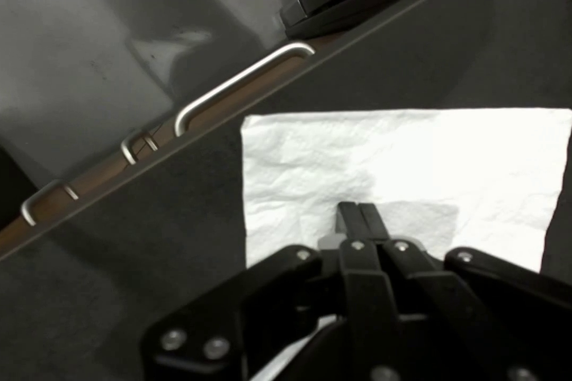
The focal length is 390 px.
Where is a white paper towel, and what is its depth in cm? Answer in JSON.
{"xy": [469, 154], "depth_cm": 17.0}
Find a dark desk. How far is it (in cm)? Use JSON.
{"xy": [172, 211], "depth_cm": 15.8}
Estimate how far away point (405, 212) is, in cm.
17.2
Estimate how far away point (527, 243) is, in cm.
19.0
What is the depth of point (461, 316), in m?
0.09
